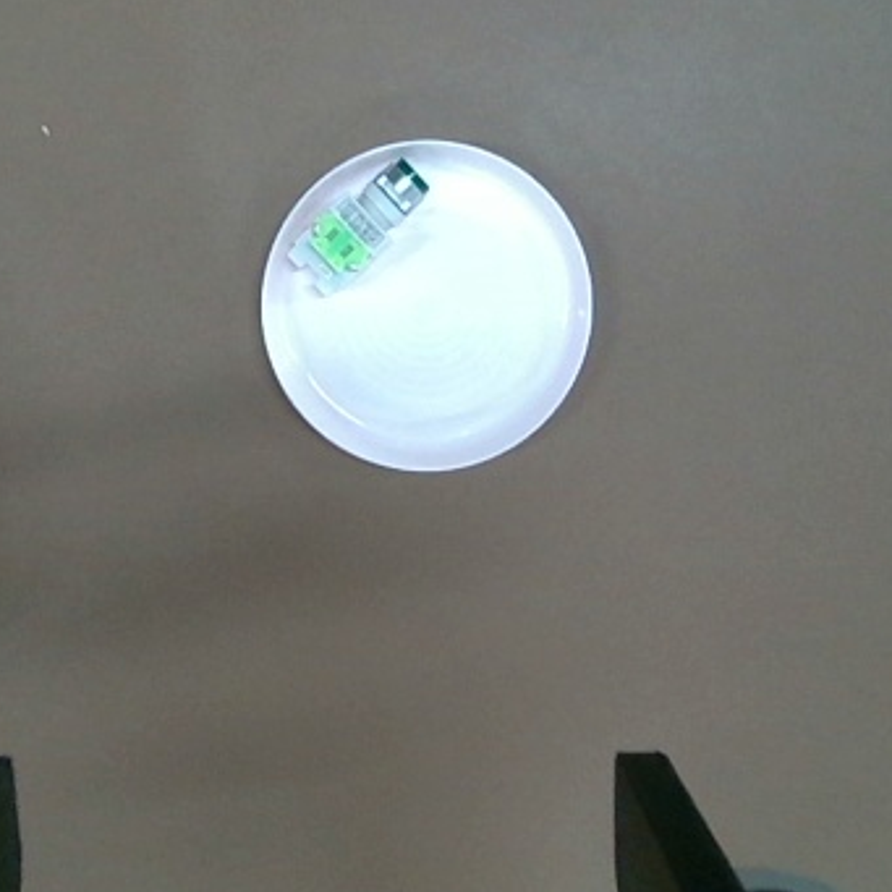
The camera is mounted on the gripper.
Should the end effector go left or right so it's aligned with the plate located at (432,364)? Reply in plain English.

Right, judging by the image.

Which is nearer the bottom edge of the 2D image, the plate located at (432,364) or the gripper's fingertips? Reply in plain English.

The gripper's fingertips are nearer the bottom of the 2D image than the plate located at (432,364).

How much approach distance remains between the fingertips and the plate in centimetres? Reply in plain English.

Looks like 42.5 cm.

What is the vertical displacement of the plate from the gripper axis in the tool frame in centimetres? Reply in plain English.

Should be 3.2 cm up.

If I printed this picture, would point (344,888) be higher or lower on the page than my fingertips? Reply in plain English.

In the picture, point (344,888) appears lower than the fingertips.

